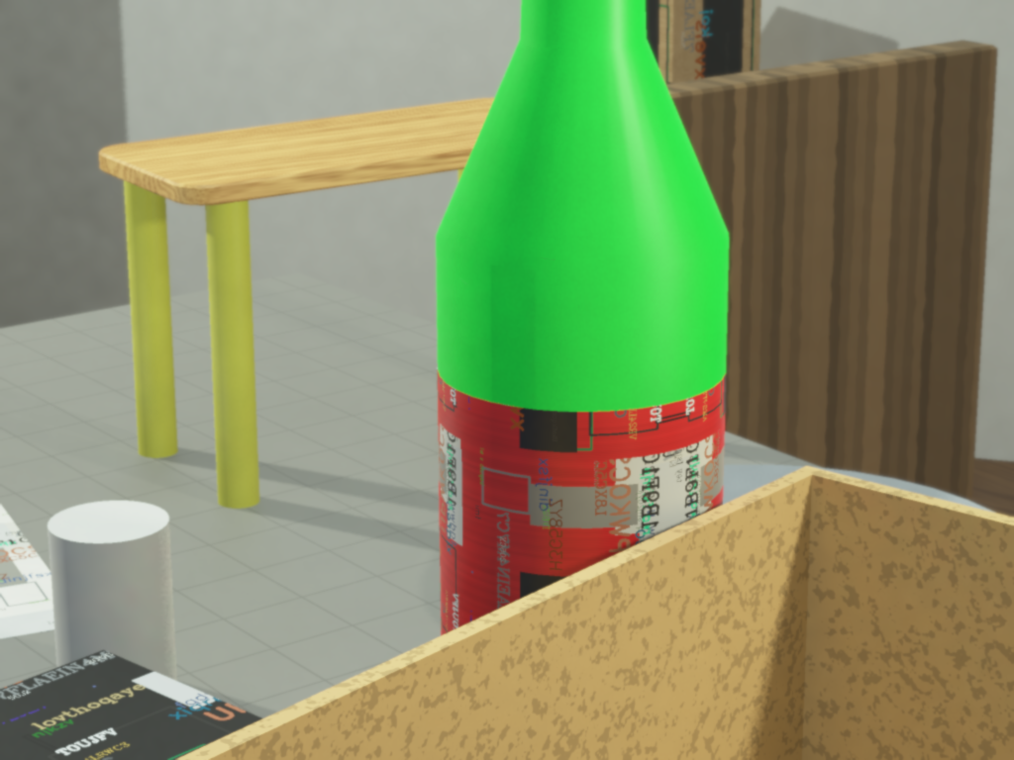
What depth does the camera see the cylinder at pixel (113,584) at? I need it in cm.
76.2 cm

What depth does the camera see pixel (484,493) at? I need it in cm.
61.4 cm

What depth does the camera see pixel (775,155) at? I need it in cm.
259.5 cm

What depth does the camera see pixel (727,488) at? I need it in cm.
93.3 cm

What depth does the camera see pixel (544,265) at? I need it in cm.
58.8 cm

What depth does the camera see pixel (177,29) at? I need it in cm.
404.7 cm

